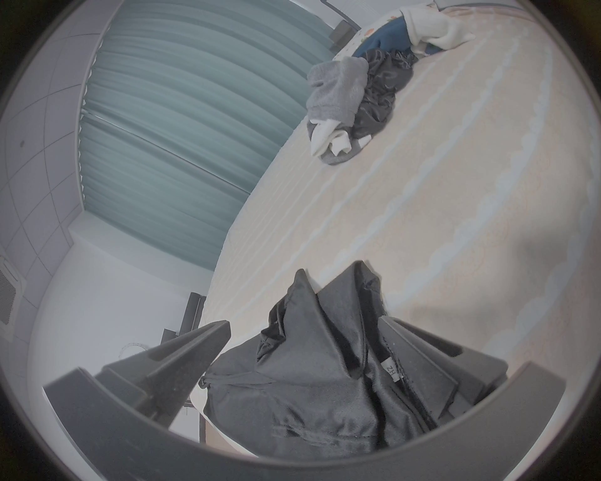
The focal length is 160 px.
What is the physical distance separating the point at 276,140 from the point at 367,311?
5.141 ft

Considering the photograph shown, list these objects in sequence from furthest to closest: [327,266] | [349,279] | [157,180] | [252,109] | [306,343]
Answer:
[157,180]
[252,109]
[327,266]
[306,343]
[349,279]

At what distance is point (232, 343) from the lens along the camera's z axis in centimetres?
36.6

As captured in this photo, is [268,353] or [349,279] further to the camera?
[268,353]

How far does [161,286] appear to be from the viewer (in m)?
1.851

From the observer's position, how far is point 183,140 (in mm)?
1194

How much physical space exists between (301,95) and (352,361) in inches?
64.98

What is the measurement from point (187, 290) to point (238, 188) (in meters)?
1.711

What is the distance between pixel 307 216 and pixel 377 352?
24.6cm

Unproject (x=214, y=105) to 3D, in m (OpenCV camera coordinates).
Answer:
(-0.745, -1.171, 1.045)

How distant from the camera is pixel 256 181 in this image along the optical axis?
1585mm

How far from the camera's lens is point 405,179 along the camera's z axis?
0.155 metres

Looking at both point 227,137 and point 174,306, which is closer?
point 227,137

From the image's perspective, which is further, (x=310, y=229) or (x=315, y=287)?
(x=310, y=229)

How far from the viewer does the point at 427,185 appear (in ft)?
0.430

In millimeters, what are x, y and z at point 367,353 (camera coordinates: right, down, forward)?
(55, 90, 109)

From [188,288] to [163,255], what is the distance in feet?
2.127

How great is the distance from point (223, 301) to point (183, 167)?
61.55 inches

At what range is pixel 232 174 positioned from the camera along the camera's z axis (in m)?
1.511

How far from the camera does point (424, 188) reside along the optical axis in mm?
133

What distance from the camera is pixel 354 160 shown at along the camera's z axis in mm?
252

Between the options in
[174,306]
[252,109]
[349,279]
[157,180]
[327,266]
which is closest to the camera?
[349,279]

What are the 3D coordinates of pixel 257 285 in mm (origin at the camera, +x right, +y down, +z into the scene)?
(-103, 108, 374)
